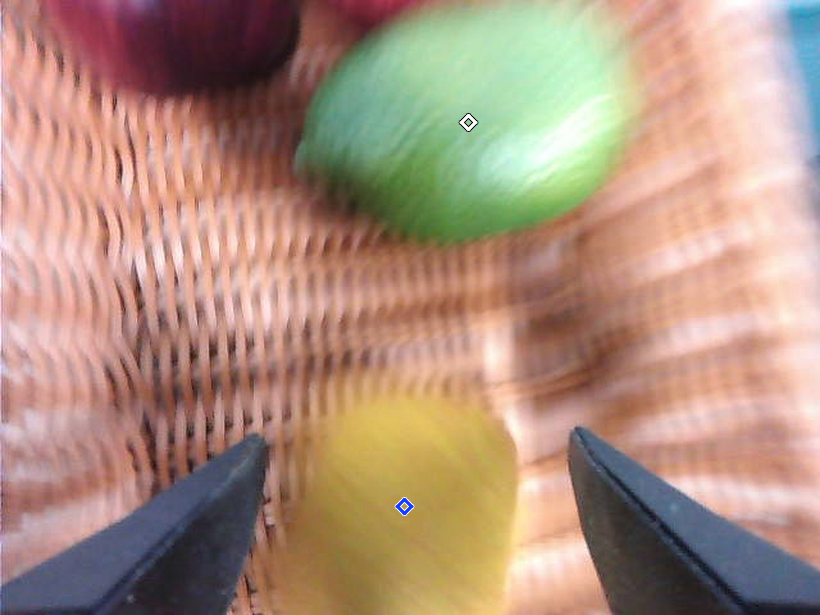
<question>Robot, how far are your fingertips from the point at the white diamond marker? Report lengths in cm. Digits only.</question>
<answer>7.1</answer>
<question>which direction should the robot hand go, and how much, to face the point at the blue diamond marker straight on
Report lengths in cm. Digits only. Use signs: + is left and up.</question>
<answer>(0.4, -0.7)</answer>
